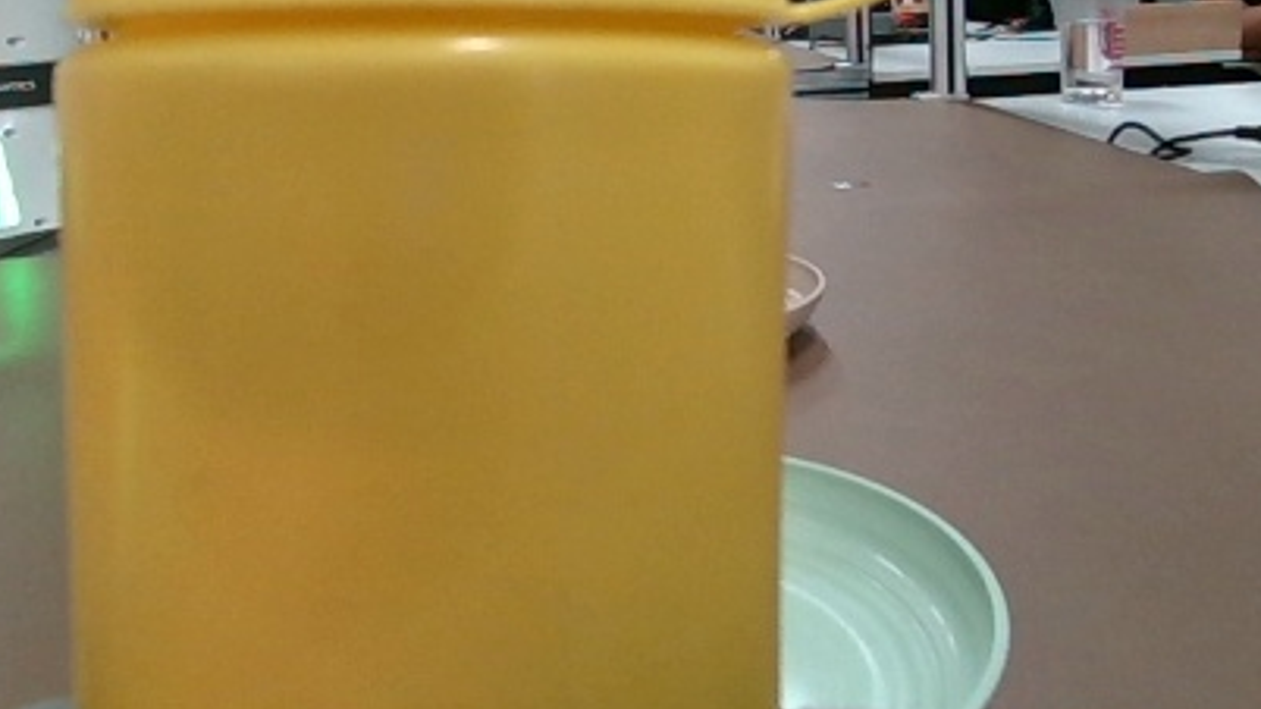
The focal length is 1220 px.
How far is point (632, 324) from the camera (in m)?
0.081
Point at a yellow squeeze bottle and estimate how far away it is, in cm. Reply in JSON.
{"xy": [428, 108], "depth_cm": 7.6}
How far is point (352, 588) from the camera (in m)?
0.078
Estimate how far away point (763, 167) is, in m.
0.090
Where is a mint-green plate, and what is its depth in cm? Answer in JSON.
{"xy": [895, 625], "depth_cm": 30.9}
